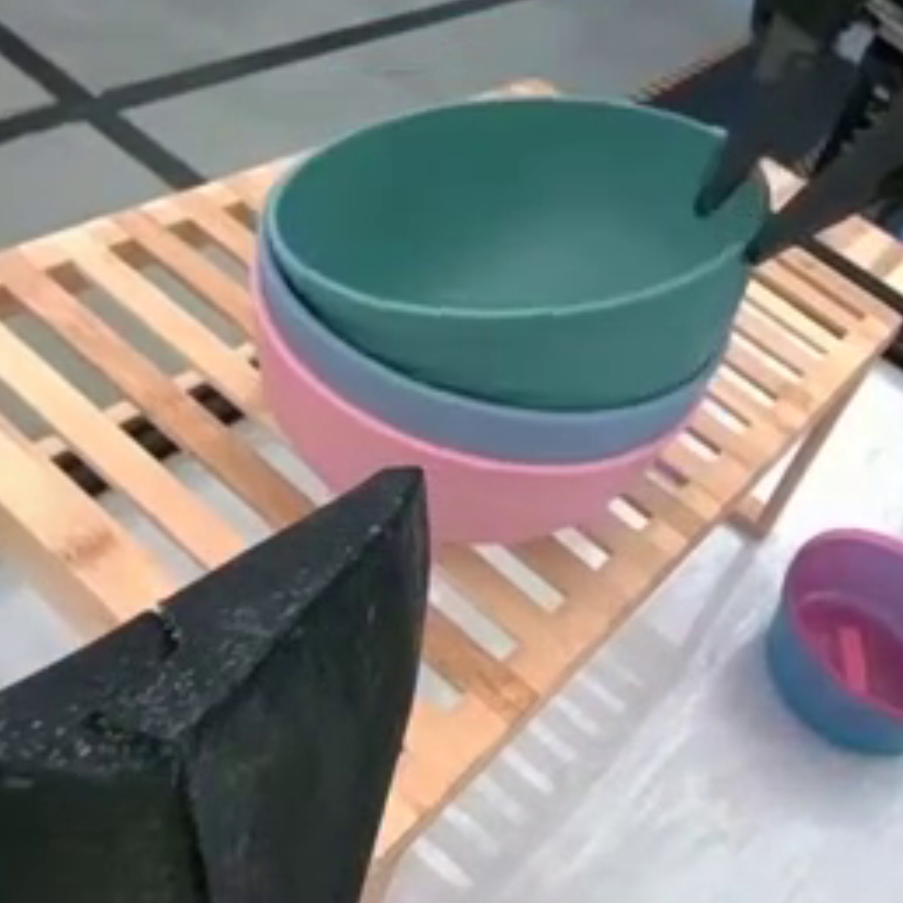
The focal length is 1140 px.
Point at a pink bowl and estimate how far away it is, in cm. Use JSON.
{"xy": [505, 502], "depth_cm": 33.0}
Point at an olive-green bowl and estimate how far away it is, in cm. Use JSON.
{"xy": [495, 246], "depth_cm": 39.6}
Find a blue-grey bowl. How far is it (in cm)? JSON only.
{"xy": [481, 428], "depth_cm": 30.6}
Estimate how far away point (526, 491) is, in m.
0.326
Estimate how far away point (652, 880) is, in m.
0.502
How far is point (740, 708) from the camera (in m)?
0.591
